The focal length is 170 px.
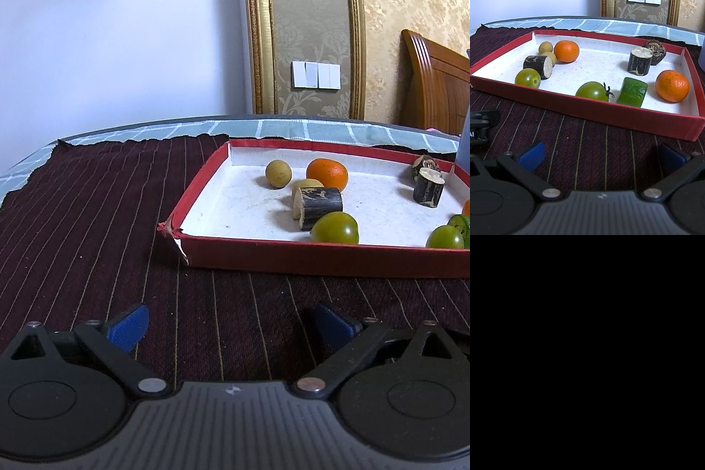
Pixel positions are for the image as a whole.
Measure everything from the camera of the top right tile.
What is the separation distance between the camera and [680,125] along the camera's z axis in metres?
0.141

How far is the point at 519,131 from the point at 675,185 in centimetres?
16.0

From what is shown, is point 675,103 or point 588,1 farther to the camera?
point 588,1

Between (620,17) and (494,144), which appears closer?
(494,144)

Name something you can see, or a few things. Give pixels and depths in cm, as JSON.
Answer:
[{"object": "red tray", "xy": [631, 120], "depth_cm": 15.8}, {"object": "green fruit chunk", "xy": [632, 91], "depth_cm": 17.1}, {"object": "dark brown fruit", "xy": [656, 49], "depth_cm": 24.9}]

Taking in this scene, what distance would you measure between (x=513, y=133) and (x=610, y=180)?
0.367 ft

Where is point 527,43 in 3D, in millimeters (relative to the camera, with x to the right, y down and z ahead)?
(-131, -153, 331)

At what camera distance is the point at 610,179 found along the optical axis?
135mm

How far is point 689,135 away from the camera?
0.475 ft

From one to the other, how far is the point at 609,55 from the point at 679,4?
2.415ft

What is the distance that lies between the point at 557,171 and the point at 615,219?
104mm

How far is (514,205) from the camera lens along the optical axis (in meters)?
0.051

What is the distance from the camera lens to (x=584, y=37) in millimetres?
311

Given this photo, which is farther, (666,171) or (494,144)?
(494,144)

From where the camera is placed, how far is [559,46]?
0.265 meters

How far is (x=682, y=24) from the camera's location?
77.6 centimetres

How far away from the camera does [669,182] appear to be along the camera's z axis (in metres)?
0.063

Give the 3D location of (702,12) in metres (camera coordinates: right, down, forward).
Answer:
(0.662, -0.602, 0.699)
